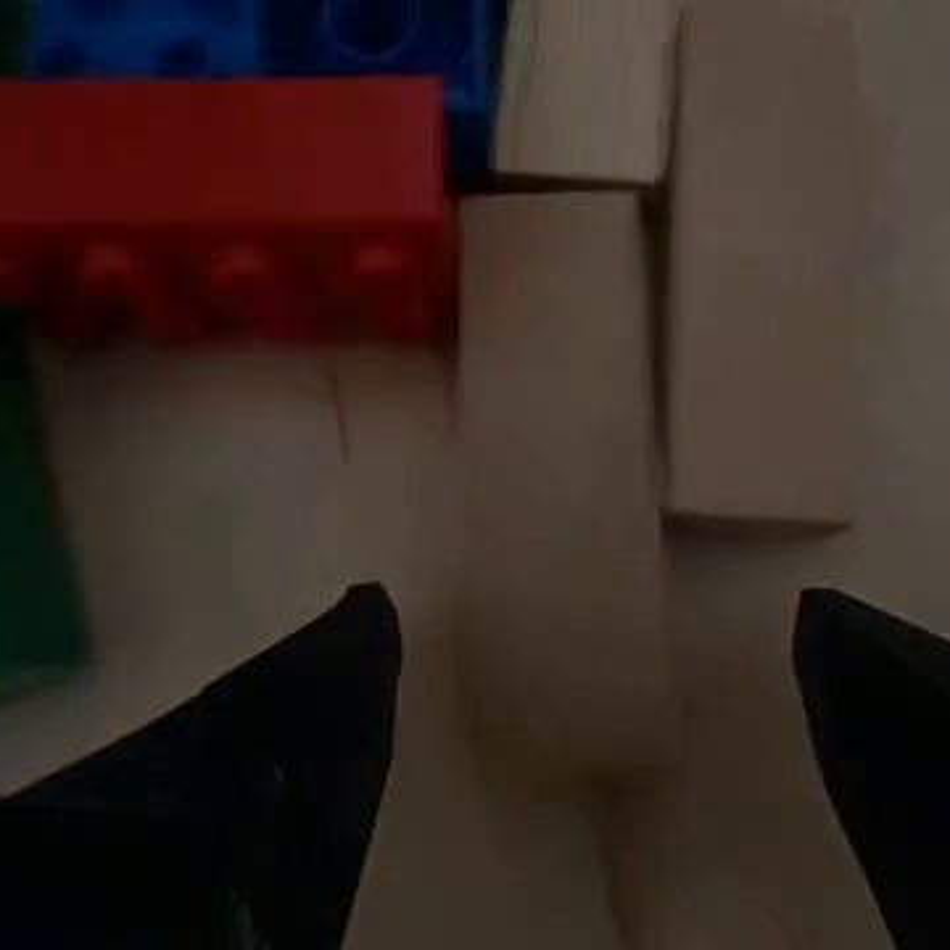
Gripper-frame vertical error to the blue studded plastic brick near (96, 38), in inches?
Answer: It's 2.9 inches up in the gripper's frame.
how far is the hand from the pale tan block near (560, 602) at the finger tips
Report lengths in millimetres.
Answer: About 8 millimetres straight-line.
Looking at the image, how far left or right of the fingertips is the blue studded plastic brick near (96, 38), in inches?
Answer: Should be 2.7 inches to the left.
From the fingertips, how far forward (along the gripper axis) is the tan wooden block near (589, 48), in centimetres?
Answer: Still 3.7 centimetres.
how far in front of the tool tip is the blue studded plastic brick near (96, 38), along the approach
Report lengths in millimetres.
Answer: 32 millimetres along the approach axis.
